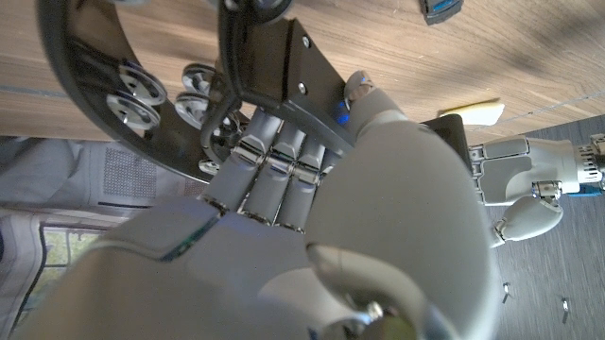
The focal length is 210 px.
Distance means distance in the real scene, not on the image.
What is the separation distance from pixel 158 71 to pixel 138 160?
0.394m

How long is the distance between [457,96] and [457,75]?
0.296 ft

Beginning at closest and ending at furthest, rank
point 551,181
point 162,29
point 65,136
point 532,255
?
point 162,29 → point 551,181 → point 65,136 → point 532,255

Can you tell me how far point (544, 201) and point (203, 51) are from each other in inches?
17.58

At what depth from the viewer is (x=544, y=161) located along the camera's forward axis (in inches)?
10.56

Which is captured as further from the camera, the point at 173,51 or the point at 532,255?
the point at 532,255

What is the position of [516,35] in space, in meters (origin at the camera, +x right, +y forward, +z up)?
(0.247, 0.246, 0.154)

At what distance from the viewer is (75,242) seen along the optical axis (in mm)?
462

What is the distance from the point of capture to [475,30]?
235 mm

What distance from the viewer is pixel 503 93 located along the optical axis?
1.289 ft

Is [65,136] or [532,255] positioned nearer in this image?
[65,136]

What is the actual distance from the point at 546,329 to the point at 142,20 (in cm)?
242.3

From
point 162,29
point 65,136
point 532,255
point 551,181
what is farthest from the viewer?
point 532,255

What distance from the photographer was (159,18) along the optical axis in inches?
7.83

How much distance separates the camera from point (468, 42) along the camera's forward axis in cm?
25.3

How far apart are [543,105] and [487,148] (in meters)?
0.311

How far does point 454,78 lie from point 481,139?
52.6 cm

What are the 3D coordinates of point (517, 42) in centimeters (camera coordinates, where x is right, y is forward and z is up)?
(26.0, 25.7, 15.4)

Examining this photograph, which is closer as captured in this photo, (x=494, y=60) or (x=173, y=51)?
(x=173, y=51)

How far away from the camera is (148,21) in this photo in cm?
20.1

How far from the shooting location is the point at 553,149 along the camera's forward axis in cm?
26.6

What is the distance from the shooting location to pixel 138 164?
56.1 centimetres

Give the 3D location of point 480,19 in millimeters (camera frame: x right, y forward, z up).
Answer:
(184, 221, 154)
